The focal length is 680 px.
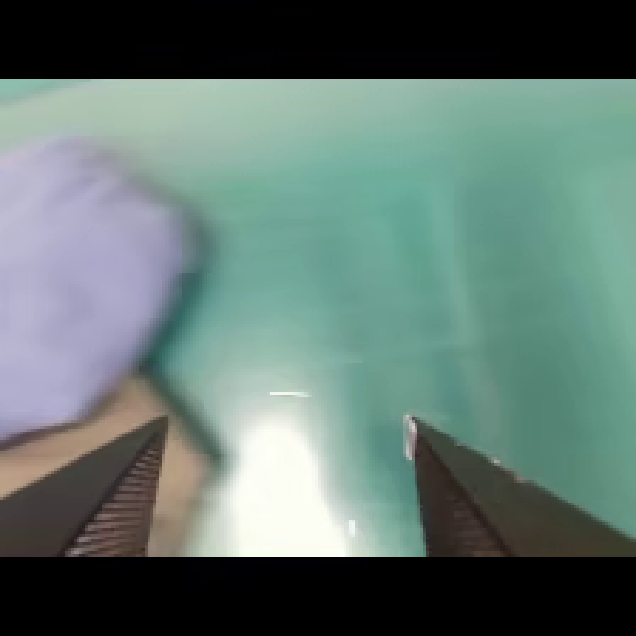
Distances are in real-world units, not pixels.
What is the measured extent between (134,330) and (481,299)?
20.4cm

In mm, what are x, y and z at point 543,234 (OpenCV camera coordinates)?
(149, -57, 410)

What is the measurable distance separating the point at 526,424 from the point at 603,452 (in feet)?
0.134

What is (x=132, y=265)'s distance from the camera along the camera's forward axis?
393 mm

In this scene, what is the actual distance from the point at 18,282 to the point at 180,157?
14.1cm

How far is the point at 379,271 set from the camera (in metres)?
0.424

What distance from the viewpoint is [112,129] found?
0.478m

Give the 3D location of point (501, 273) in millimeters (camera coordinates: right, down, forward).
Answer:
(122, -33, 408)

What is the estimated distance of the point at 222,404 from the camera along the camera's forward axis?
1.375ft

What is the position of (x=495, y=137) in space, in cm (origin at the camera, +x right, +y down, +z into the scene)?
(12.7, -12.3, 43.6)

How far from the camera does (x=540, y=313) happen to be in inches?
15.57

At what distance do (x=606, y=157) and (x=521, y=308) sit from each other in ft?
0.364

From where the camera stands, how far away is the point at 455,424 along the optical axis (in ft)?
1.273

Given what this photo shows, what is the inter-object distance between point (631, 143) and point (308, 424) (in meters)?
0.261

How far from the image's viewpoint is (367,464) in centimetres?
39.2

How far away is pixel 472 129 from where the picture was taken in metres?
0.440

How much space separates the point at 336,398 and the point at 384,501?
0.065 metres

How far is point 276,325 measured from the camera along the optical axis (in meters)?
0.426
